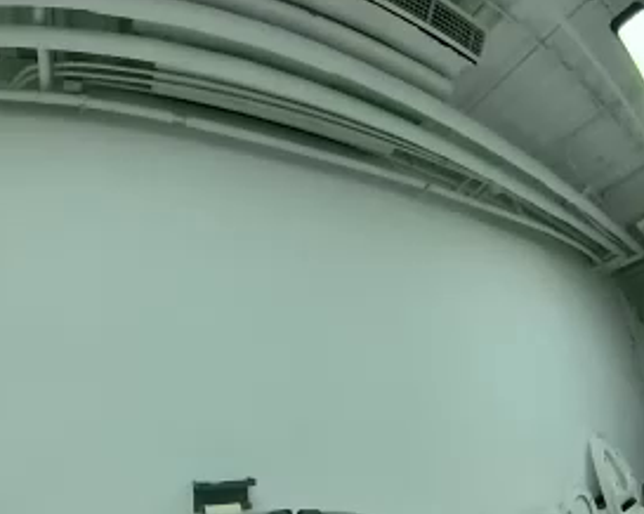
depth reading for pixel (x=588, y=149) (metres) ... 2.45
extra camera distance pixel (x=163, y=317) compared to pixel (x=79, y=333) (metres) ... 0.16
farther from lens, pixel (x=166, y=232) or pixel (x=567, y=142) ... pixel (x=567, y=142)
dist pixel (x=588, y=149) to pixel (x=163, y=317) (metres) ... 3.08
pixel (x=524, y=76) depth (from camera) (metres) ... 1.93
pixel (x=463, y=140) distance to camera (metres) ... 2.00
